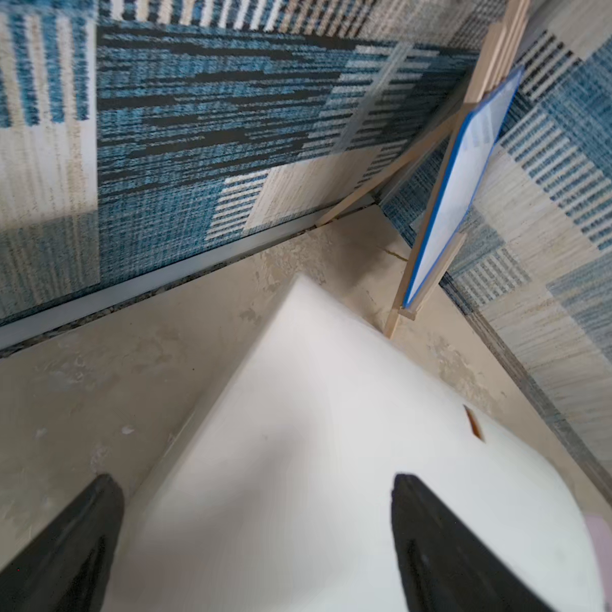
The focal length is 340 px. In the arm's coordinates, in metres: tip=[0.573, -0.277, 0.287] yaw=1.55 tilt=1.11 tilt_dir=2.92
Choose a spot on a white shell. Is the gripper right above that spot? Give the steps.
White shell: at (316, 424)
Going straight down, the gripper lands at: (149, 529)
Gap right in the picture ~ 0.024 m
Gap up in the picture ~ 0.021 m
Picture right, in the arm's axes = (cos(yaw), sin(yaw)) = (cos(1.55), sin(1.55)) = (0.021, 1.000)
Picture up, in the arm's axes = (-sin(yaw), cos(yaw)) = (-1.000, 0.021)
Move = gap right * picture right + gap up * picture up = 0.024 * (0.021, 1.000) + 0.021 * (-1.000, 0.021) = (-0.020, 0.024) m
New position = tip + move = (0.573, -0.277) + (-0.020, 0.024) = (0.553, -0.253) m
Distance to move = sqrt((-0.020)**2 + 0.024**2) = 0.031 m
Lined up (within 0.02 m)? 0.031 >= 0.02, so no
